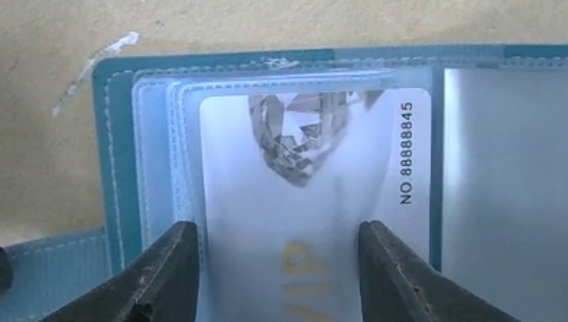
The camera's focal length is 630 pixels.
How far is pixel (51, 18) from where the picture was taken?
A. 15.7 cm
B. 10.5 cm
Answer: A.
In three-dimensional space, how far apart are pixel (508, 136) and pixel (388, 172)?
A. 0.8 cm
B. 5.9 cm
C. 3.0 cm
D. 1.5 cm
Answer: C.
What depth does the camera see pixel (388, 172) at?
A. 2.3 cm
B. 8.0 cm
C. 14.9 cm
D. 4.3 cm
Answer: C.
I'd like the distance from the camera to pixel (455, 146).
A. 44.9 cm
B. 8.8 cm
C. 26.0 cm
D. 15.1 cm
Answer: D.
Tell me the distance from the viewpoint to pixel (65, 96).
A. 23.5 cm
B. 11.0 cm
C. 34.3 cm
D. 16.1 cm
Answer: D.
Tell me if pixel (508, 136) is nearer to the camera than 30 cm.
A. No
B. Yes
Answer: B.
